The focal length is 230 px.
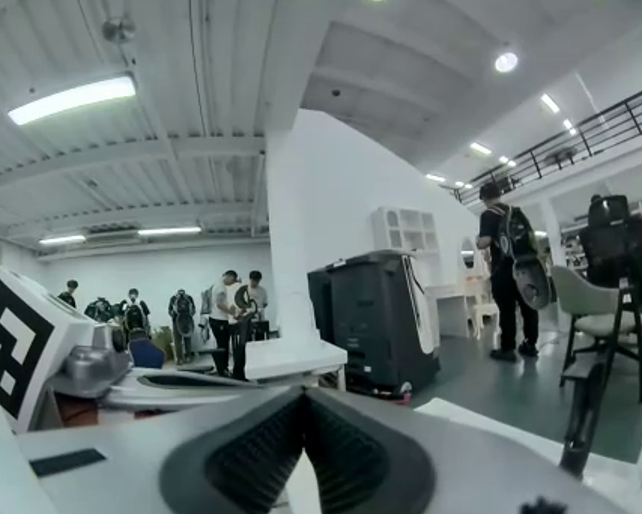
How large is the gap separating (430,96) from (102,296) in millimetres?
9017

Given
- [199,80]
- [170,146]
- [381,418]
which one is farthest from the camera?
[170,146]

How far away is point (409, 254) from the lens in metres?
1.66

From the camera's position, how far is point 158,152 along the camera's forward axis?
194.6 cm

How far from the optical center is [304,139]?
291.3 centimetres

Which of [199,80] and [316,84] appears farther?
[316,84]

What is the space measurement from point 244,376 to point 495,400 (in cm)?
168.6

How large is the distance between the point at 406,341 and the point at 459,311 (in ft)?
6.17

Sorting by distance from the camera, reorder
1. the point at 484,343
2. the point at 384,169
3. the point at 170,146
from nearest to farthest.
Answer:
the point at 170,146 < the point at 484,343 < the point at 384,169

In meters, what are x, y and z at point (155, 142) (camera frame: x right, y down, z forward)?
(-1.730, -1.259, 1.945)

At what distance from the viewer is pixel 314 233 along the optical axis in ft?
8.57

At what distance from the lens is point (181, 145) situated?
203.8cm

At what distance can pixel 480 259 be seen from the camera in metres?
3.80

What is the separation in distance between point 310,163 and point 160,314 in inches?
141.69

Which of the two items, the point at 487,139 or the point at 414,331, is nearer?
the point at 414,331

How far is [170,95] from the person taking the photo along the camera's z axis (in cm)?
152.3

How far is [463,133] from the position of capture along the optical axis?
214.66 inches

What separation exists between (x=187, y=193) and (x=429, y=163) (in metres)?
6.77

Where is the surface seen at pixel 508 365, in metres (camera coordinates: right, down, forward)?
(1.617, 0.891, 1.484)

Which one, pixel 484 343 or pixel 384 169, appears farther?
pixel 384 169

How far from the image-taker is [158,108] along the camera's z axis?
1.61 meters

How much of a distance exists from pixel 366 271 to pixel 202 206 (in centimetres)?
321.8

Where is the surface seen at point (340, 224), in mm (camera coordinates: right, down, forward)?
(245, -405, 2814)
